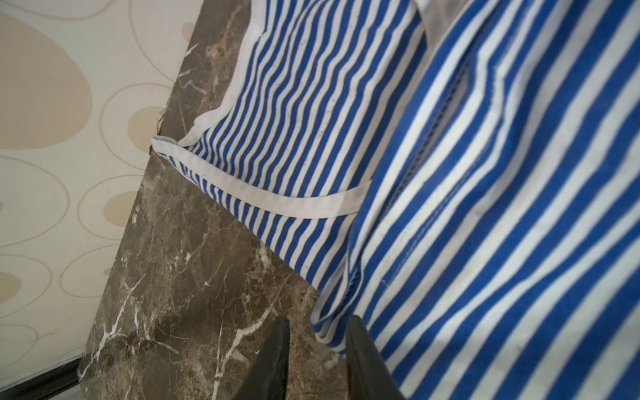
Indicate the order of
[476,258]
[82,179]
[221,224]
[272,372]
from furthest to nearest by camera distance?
1. [82,179]
2. [221,224]
3. [476,258]
4. [272,372]

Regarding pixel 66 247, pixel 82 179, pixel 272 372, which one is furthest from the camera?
pixel 66 247

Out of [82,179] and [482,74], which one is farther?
[82,179]

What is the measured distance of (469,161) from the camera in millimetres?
85

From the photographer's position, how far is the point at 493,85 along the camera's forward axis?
0.267ft

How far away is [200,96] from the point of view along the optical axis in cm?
20.1

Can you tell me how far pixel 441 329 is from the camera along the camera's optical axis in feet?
0.309

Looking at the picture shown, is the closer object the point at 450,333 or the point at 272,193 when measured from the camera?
the point at 450,333

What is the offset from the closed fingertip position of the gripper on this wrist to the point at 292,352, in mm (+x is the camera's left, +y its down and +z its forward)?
(17, 46, 56)

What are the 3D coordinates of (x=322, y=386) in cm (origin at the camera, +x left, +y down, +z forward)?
(-0.3, 10.9, 14.0)

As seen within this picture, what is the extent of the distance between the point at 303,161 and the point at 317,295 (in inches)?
3.13

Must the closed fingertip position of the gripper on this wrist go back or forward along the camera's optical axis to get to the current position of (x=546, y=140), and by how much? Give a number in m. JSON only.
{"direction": "back", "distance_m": 0.019}

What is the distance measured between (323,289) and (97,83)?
0.278 m

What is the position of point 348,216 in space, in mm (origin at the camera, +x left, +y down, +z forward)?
(-17, 9, 125)

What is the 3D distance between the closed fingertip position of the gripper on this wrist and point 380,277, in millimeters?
34

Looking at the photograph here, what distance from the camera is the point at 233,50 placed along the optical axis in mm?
180

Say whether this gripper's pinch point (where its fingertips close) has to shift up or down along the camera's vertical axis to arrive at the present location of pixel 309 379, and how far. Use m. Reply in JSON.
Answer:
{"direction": "down", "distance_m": 0.058}

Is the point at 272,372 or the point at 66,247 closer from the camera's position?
the point at 272,372

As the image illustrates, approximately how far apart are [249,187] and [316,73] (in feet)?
0.273

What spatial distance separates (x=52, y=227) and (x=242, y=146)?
0.892ft

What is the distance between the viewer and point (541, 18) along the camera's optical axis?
0.079m

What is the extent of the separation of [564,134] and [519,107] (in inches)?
0.62

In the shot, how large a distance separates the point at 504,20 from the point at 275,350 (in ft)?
0.444

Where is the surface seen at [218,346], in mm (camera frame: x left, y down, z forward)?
(83, 116, 188)

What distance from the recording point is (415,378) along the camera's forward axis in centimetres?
9.8

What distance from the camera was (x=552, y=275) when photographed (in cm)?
8.0

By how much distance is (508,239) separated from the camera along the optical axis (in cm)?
8.2
